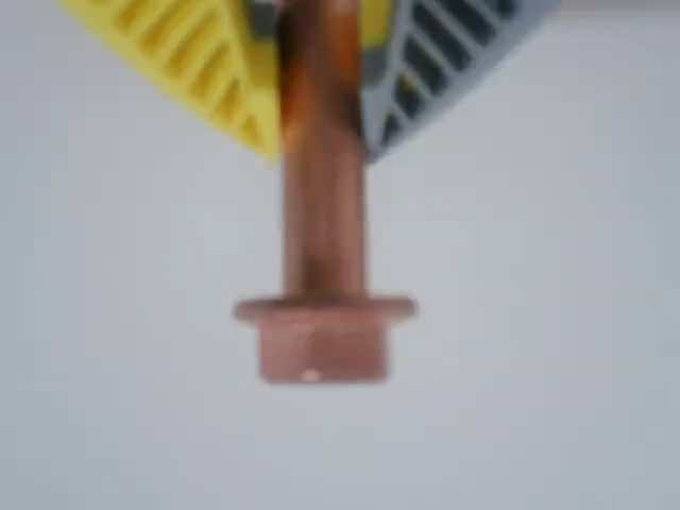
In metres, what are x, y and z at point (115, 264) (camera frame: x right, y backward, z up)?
(-0.172, -0.391, -0.012)

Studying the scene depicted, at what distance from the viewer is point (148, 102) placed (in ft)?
1.234

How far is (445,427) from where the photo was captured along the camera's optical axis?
0.405m

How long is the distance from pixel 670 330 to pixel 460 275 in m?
0.174

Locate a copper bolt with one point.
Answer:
[324, 320]

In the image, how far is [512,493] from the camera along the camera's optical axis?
0.407 meters

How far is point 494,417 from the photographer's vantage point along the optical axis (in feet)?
1.319

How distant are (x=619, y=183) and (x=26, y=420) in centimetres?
52.5

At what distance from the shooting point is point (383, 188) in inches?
15.07

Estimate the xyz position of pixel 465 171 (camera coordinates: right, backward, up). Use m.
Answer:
(0.108, -0.380, 0.061)

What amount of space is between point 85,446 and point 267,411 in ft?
0.524

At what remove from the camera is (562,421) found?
40.1cm

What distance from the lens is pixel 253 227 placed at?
0.383 meters

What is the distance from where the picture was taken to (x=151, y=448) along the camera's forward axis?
0.408 metres

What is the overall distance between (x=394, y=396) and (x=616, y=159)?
256 mm
